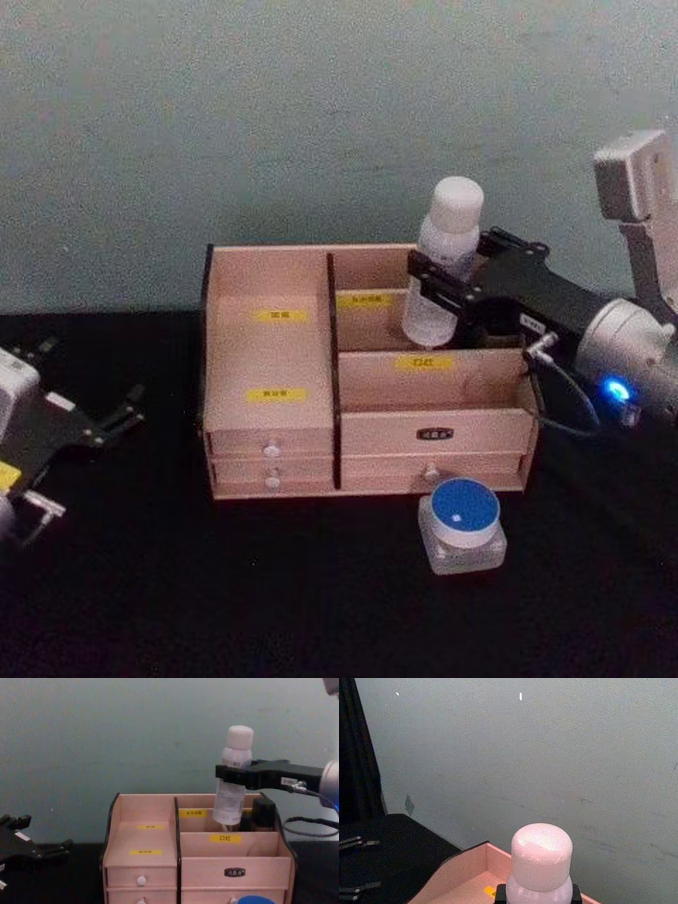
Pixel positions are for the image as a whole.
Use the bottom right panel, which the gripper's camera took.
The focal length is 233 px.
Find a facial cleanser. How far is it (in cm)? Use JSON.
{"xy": [538, 875], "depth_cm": 11.9}
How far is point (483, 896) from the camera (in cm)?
34.6
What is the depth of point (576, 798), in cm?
35.7
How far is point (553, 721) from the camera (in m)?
0.342
